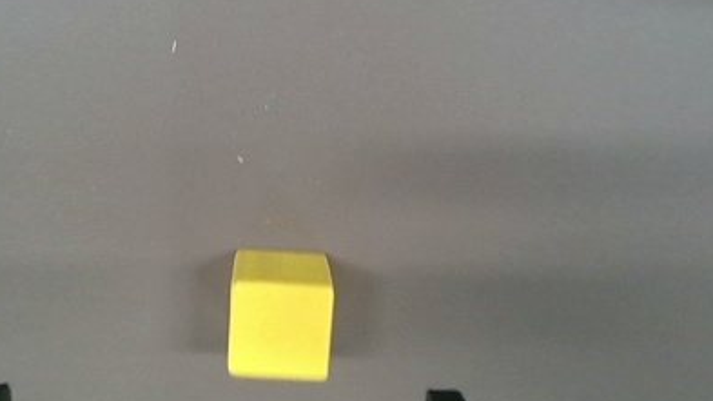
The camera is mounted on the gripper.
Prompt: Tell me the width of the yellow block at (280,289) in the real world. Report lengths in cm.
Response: 4.7

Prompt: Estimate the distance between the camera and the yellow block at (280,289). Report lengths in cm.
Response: 33.2

